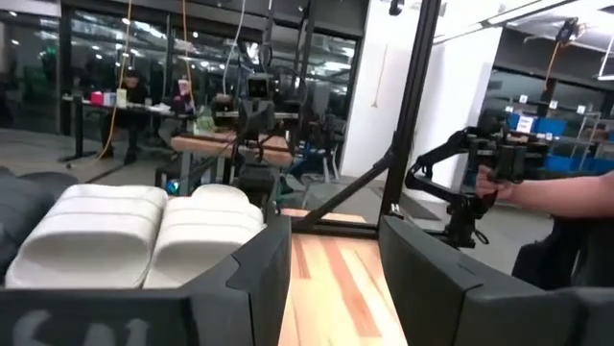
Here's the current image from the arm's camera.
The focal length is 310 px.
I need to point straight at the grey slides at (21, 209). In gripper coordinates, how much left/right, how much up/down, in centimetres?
Left 25.7 centimetres, down 6.1 centimetres
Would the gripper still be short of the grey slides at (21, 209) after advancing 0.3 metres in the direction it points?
No
